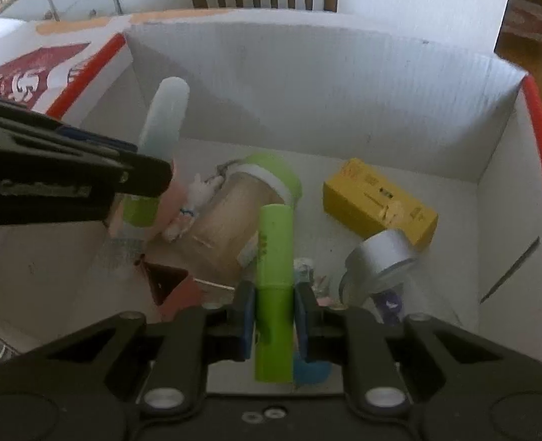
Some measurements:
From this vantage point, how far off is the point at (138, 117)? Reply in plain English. Looking through the camera, the point at (138, 117) is about 0.281 m away.
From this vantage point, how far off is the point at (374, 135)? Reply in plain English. Looking through the camera, the point at (374, 135) is about 0.258 m away.
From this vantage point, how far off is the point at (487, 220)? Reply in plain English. Looking through the camera, the point at (487, 220) is about 0.226 m away.
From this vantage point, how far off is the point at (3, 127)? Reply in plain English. Looking through the camera, the point at (3, 127) is about 0.087 m away.
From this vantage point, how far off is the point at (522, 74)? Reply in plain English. Looking through the camera, the point at (522, 74) is about 0.176 m away.
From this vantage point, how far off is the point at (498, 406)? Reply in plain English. Looking through the camera, the point at (498, 406) is about 0.049 m away.
